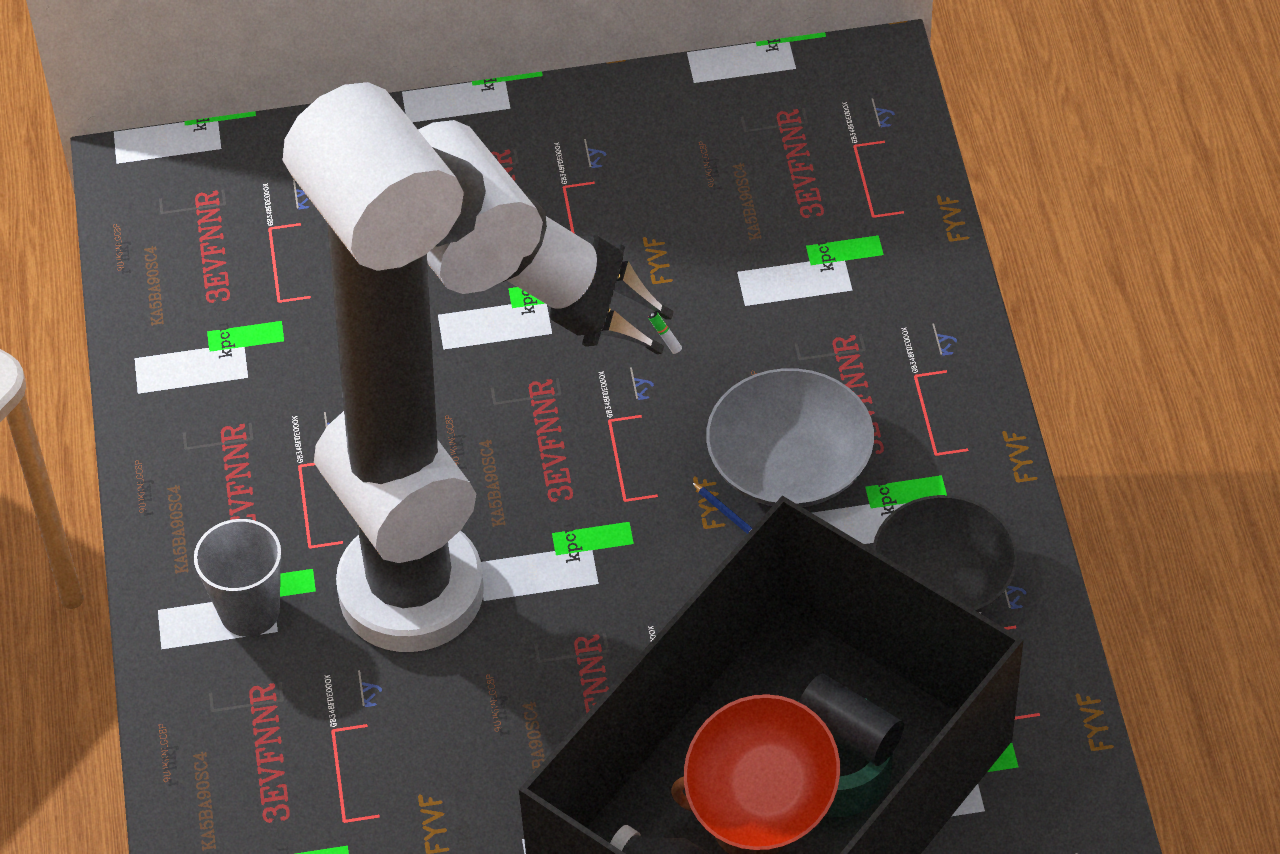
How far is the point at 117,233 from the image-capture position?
138.64 inches

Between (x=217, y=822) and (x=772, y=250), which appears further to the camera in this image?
(x=772, y=250)

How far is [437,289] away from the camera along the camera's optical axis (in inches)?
136.44

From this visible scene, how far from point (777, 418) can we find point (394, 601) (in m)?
0.429

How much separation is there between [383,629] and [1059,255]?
5.492 feet

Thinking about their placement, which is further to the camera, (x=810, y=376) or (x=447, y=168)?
(x=810, y=376)

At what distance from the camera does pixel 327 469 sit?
308.9cm

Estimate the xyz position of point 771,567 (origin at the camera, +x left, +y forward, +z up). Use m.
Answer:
(-0.120, 3.149, -0.129)

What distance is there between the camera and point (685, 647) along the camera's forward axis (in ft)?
10.065

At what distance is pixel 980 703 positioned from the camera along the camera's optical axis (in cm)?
298.3

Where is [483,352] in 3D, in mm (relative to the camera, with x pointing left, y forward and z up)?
(156, 3416, 74)

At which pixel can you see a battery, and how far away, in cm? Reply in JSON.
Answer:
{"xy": [665, 332], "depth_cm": 317.2}

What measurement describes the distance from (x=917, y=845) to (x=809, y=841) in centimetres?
9.9

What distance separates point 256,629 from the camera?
3.214 meters

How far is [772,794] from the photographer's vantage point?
299.5 cm

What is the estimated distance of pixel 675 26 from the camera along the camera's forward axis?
361.5 cm

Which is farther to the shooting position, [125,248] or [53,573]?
[53,573]

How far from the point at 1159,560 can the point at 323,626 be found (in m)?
1.430
